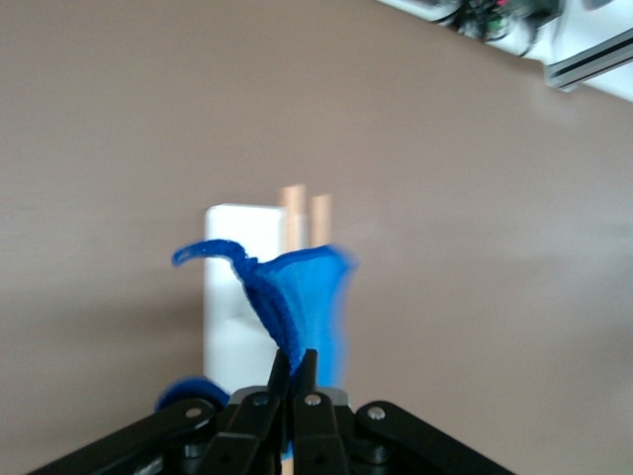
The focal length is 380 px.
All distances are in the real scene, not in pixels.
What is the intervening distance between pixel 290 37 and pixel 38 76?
0.907ft

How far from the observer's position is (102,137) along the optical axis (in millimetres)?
369

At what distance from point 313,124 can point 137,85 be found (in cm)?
20.1

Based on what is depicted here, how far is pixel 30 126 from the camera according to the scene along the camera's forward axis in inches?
13.46

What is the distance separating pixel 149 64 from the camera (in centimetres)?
39.5

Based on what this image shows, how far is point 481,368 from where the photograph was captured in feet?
1.938

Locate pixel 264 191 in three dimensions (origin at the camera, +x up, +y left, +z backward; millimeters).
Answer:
(58, 64, -444)

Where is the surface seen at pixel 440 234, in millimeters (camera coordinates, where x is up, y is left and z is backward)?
(12, -181, -572)

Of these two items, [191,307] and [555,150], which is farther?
[555,150]

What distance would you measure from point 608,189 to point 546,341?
394 mm

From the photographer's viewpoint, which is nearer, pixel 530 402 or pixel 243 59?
pixel 243 59

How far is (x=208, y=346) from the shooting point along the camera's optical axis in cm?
39.6

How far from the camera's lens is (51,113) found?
350 mm

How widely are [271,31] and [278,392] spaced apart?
0.458 meters

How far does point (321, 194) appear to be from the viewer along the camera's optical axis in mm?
480

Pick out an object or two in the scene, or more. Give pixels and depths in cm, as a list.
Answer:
- rods (294, 220): 44.2 cm
- towel (302, 308): 16.2 cm

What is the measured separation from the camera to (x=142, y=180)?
1.256 ft

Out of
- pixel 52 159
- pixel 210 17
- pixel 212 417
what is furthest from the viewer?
pixel 210 17
